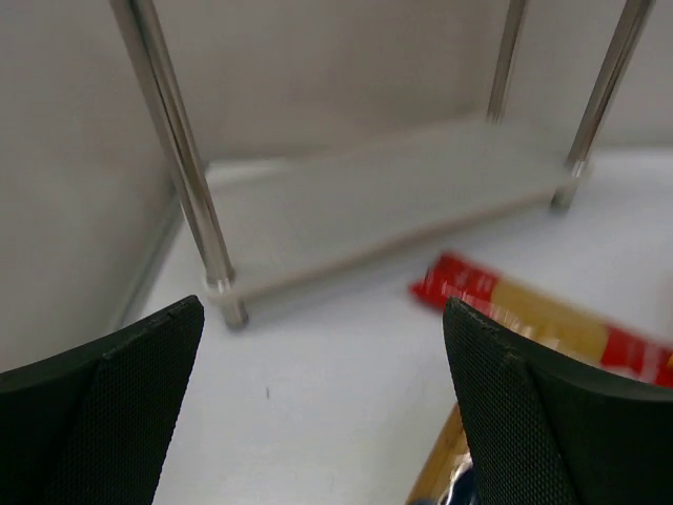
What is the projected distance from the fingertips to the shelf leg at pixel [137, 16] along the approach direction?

Approx. 18.2 centimeters.

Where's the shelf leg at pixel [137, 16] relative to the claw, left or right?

For the shelf leg at pixel [137, 16], it's left.

